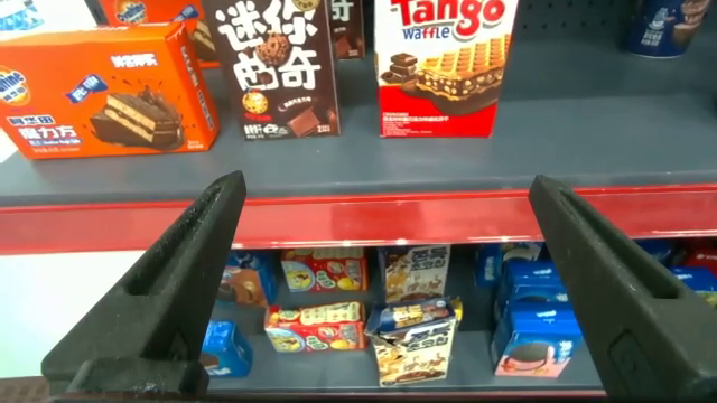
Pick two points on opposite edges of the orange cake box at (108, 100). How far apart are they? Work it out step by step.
Real span: about 10.2 cm
Opposite edges: (104, 28), (111, 154)
Span in pixels = sqrt((111 - 104)^2 + (154 - 28)^2) = 126 px
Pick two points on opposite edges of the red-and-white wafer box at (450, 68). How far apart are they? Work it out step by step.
Real span: about 9.6 cm
Opposite edges: (375, 68), (504, 68)
Span in pixels = 504 - 375 = 129 px
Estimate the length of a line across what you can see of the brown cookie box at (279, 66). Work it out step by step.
Real span: about 8.6 cm
Opposite edges: (224, 71), (333, 62)
Span in pixels = sqrt((333 - 224)^2 + (71 - 62)^2) = 109 px
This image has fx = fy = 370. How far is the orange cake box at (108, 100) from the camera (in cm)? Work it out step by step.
Distance from the camera = focal length * real span / span in pixels = 370 * 10.2 / 126 = 30.0 cm
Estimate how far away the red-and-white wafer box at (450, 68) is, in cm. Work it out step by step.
Distance from the camera = focal length * real span / span in pixels = 370 * 9.6 / 129 = 27.5 cm
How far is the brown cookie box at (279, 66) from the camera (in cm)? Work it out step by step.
Distance from the camera = focal length * real span / span in pixels = 370 * 8.6 / 109 = 29.2 cm
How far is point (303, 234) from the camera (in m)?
0.269
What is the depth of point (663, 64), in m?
0.397
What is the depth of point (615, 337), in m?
0.081
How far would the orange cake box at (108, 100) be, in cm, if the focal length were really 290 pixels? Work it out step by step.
Distance from the camera = focal length * real span / span in pixels = 290 * 10.2 / 126 = 23.5 cm
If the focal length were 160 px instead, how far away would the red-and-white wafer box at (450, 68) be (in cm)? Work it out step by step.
Distance from the camera = focal length * real span / span in pixels = 160 * 9.6 / 129 = 11.9 cm
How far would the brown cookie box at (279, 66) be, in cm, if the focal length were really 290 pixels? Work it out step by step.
Distance from the camera = focal length * real span / span in pixels = 290 * 8.6 / 109 = 22.9 cm
